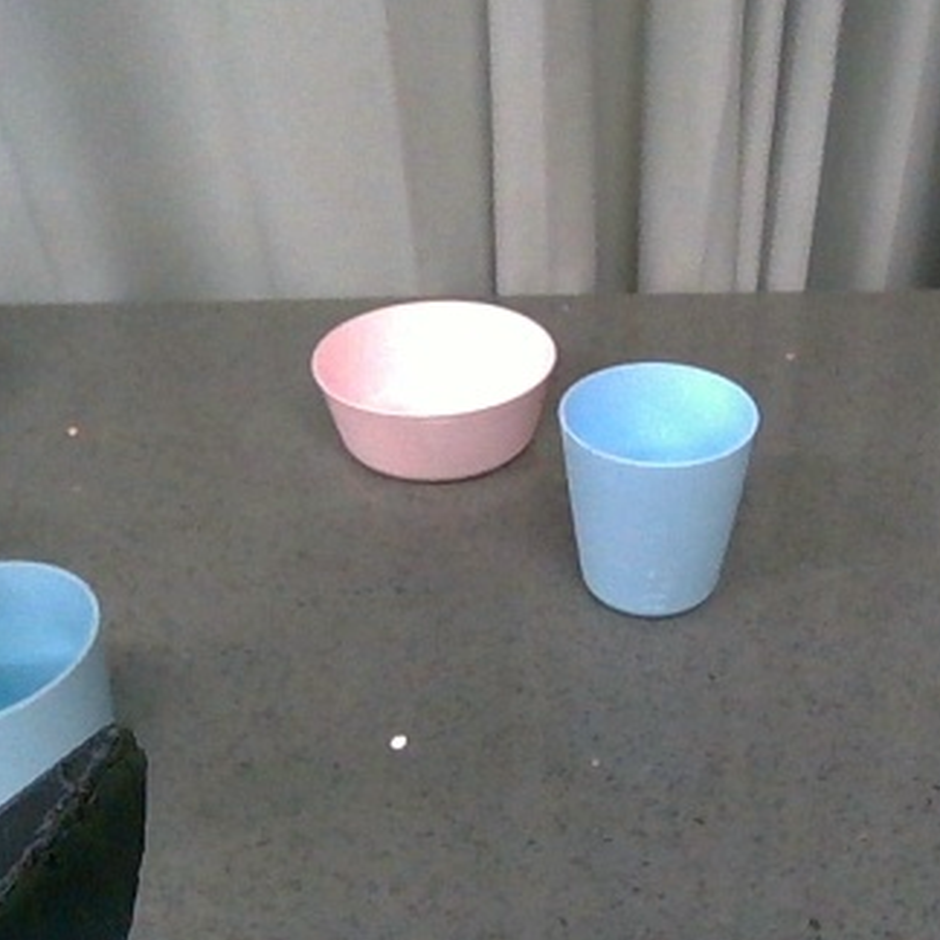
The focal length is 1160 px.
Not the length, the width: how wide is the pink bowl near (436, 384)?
0.112 m.
